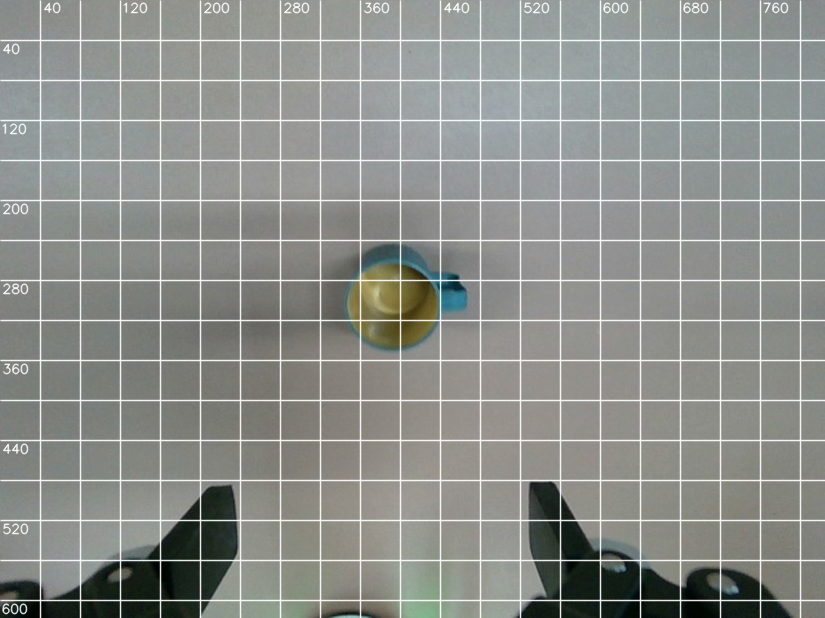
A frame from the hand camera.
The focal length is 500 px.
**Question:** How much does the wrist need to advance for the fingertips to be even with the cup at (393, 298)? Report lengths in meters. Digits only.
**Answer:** 0.347

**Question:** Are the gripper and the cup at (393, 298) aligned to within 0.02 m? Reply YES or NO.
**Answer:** NO

